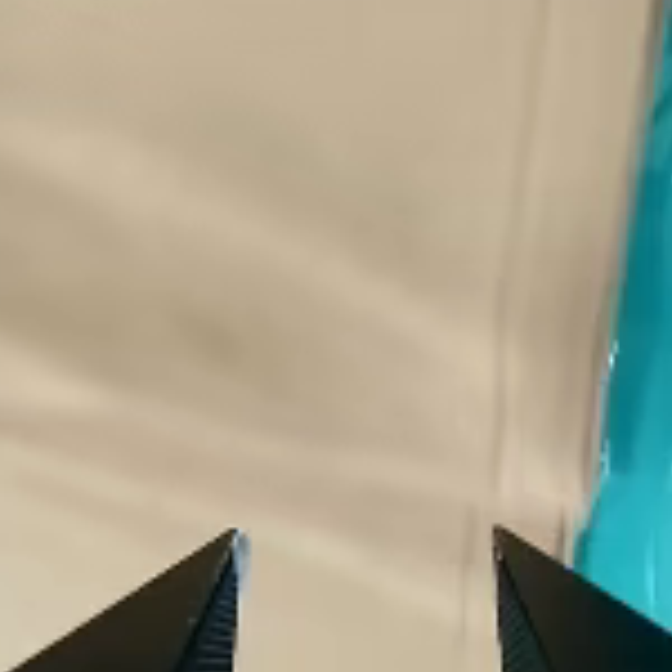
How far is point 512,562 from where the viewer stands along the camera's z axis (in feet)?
0.502

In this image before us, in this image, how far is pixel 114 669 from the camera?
0.112 metres

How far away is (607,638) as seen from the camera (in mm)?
123

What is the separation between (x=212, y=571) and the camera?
145 mm

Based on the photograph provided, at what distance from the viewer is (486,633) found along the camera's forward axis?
274 mm

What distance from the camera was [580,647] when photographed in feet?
0.400

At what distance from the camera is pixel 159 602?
132mm

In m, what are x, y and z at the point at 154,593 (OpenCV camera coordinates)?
(-0.024, 0.035, 0.136)

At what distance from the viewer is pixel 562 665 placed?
125 millimetres

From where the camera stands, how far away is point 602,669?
115 mm
